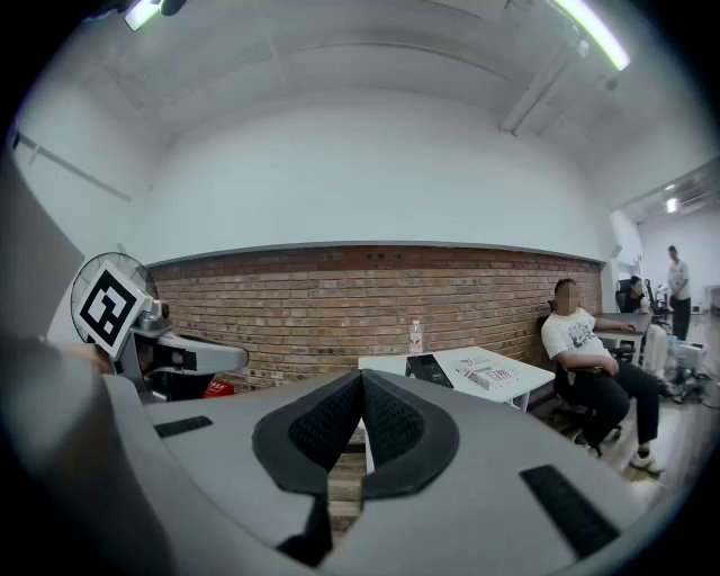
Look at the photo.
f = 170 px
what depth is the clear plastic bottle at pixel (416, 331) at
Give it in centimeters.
87.4cm.
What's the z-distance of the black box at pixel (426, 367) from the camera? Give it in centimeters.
61.5cm.
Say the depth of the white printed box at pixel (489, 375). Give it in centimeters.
52.3cm.
